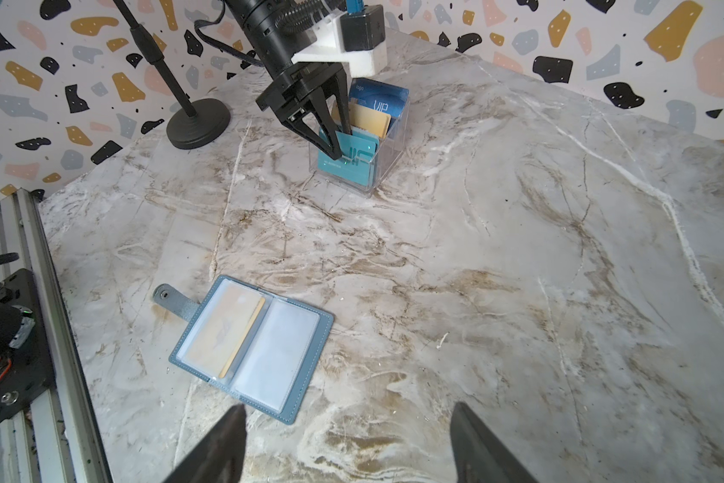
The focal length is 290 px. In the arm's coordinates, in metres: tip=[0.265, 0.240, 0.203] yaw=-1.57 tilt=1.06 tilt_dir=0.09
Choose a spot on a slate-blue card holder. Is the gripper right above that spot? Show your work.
Slate-blue card holder: pixel (292, 356)
Where the gripper would land: (380, 442)
Gap right in the picture ≈ -0.082 m
Gap up in the picture ≈ 0.070 m
Picture right, in the arm's axes = (cos(yaw), sin(yaw)) = (cos(-1.57), sin(-1.57)) = (0.001, -1.000)
Picture up, in the arm's axes = (-sin(yaw), cos(yaw)) = (1.000, 0.001)
Move = gap right × picture right + gap up × picture up = -0.082 × (0.001, -1.000) + 0.070 × (1.000, 0.001) = (0.070, 0.082) m
New position = tip + move = (0.265, 0.240) + (0.070, 0.082) = (0.335, 0.322) m
Length of the move = √(0.070² + 0.082²) = 0.108 m
Lined up (within 0.02 m)? 0.108 ≥ 0.02, so no
